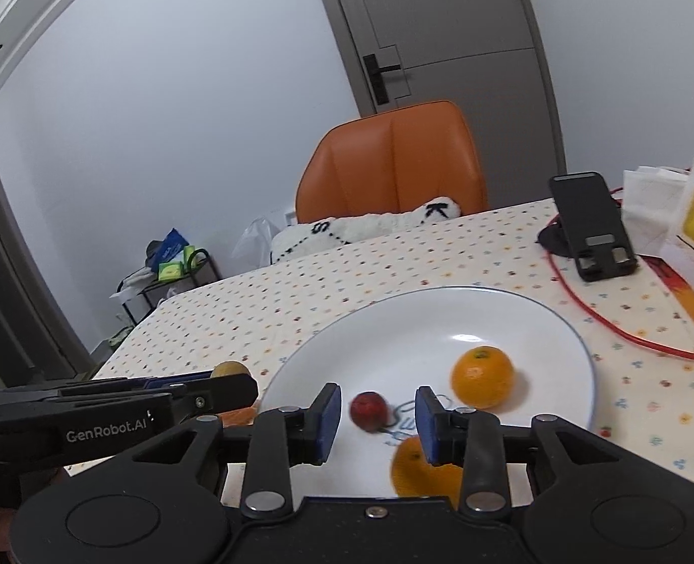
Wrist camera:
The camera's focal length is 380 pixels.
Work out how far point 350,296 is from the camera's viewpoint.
0.408 m
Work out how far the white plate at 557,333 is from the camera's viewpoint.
0.203 m
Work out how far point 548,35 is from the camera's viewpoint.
1.153 m
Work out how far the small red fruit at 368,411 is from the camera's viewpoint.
0.222 m
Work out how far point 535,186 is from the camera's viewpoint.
1.593 m
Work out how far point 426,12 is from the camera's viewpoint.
1.292 m
